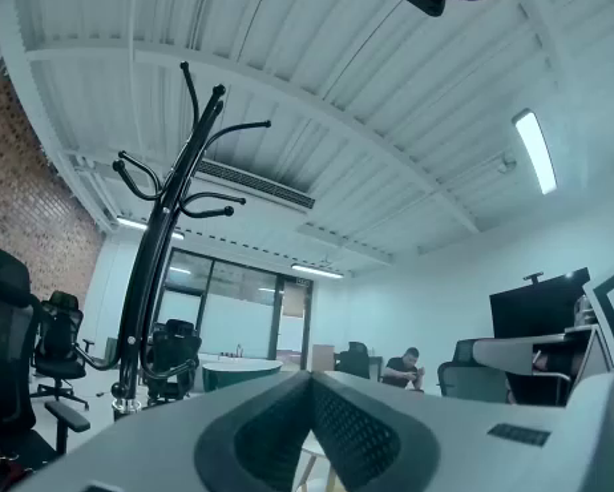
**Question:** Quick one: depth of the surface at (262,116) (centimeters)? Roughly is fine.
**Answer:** approximately 230 centimeters

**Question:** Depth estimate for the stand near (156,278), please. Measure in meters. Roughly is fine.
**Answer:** approximately 0.45 meters

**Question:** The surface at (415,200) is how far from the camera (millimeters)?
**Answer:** approximately 3369 millimeters

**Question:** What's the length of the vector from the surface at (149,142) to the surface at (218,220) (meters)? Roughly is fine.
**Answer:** approximately 2.31 meters

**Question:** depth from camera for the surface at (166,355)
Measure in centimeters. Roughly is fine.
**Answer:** approximately 223 centimeters

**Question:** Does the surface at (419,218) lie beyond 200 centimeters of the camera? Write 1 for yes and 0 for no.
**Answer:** 1

